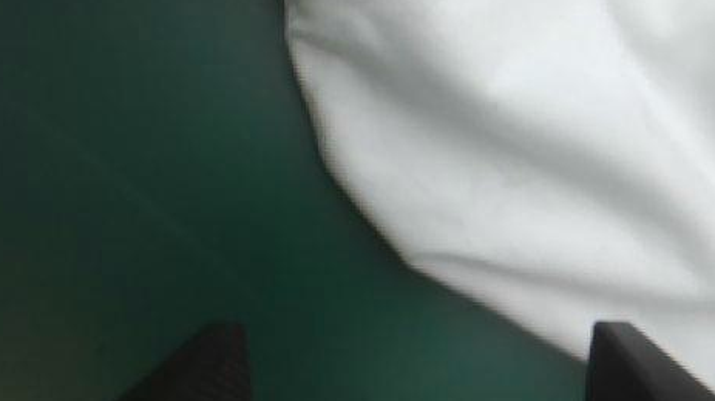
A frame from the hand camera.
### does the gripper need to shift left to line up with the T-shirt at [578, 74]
Nope

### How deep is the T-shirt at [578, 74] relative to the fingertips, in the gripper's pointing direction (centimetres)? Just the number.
10.5

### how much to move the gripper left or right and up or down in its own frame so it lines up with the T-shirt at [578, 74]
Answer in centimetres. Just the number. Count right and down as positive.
[4.4, -2.3]

